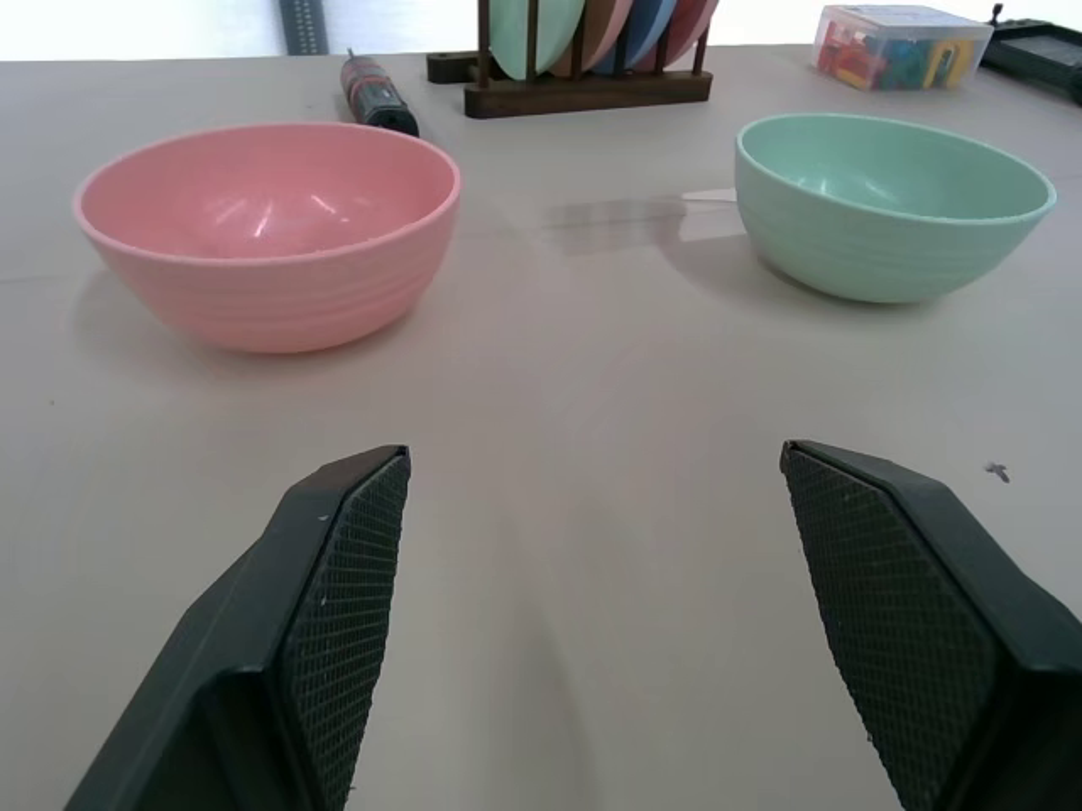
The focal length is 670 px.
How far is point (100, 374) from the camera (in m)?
0.252
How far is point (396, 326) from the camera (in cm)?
28.2
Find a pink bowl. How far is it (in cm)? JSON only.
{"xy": [267, 237], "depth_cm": 32.2}
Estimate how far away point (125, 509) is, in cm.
20.1
